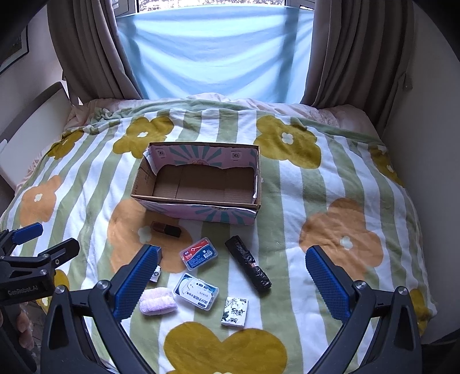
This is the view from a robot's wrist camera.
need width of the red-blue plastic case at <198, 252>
5.4 cm.
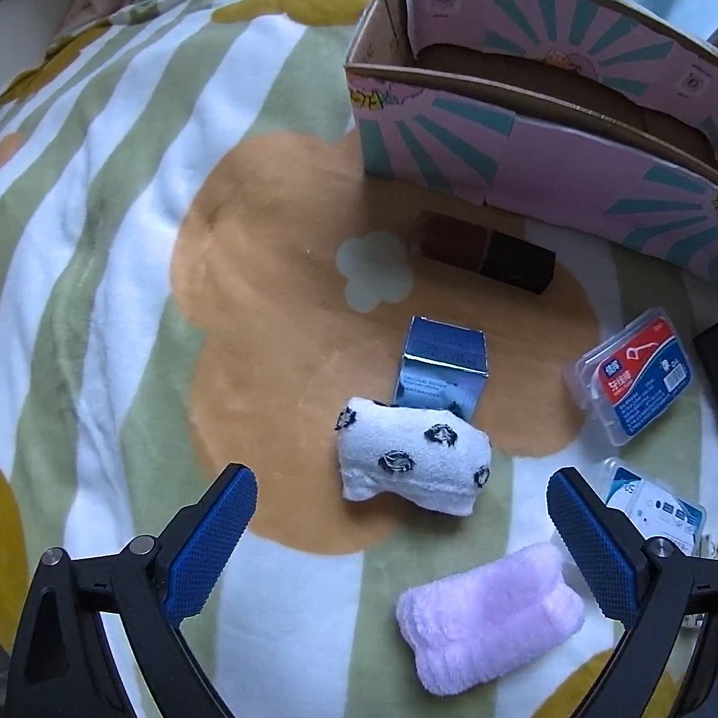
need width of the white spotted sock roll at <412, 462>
3.9 cm.
